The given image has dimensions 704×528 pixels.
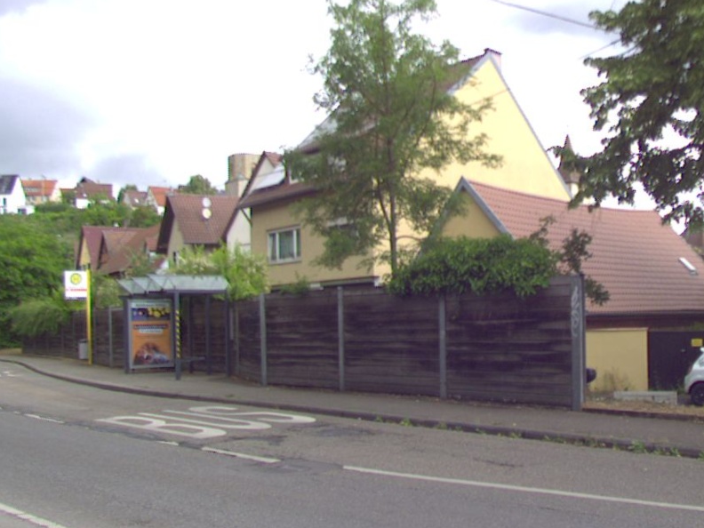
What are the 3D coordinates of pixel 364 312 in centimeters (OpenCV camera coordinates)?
(27, 93, 1756)

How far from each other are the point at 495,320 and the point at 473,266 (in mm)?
960

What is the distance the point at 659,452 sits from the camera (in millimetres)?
9714

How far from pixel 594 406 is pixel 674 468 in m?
4.35

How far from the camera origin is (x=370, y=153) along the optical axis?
18125 mm

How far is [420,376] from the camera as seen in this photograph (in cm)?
1613

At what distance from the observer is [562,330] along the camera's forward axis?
1352 centimetres

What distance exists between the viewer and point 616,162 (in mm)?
15061

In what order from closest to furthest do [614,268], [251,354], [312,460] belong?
[312,460] < [251,354] < [614,268]

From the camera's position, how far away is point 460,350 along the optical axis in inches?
603

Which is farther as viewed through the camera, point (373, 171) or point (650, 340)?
point (650, 340)

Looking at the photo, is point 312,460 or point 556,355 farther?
point 556,355

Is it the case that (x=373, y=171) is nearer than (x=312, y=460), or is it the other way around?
(x=312, y=460)

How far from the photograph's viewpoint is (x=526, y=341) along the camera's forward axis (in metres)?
14.1

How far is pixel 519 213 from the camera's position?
98.8 feet

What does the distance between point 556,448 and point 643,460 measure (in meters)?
1.25

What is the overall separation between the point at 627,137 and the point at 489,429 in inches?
245

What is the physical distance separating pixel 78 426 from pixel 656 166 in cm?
1072

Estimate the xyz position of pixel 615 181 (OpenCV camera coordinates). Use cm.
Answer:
(452, -138, 1491)

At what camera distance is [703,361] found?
72.6ft

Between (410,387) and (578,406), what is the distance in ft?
13.0

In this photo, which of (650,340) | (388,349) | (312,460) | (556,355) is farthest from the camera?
(650,340)

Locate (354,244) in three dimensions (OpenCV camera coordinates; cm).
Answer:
(7, -37, 1804)
